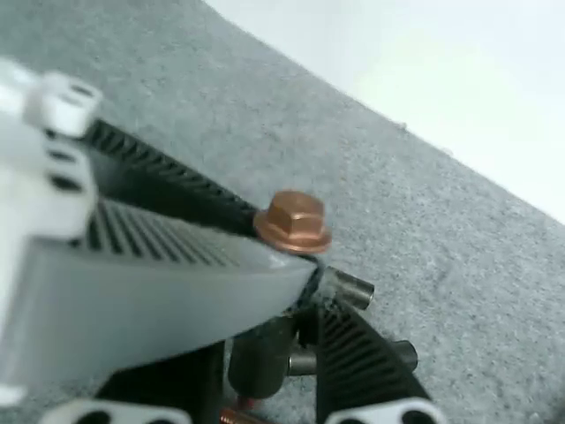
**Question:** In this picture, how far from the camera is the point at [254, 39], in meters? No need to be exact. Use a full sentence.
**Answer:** Measured from the camera, the point at [254, 39] is 0.59 meters away.

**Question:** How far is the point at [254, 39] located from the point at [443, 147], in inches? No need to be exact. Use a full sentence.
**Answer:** The Euclidean distance from the point at [254, 39] to the point at [443, 147] measures 13 inches.

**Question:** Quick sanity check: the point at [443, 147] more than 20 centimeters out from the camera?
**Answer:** yes

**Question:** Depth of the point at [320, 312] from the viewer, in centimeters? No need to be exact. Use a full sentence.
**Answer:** The distance from the camera to the point at [320, 312] is 11 centimeters.

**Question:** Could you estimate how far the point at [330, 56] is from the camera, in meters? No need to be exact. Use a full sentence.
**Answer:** Relative to the camera, the point at [330, 56] sits at a depth of 0.52 meters.

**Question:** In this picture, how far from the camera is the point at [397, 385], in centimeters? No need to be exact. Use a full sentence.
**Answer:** The point at [397, 385] has a depth from the camera of 8 centimeters.

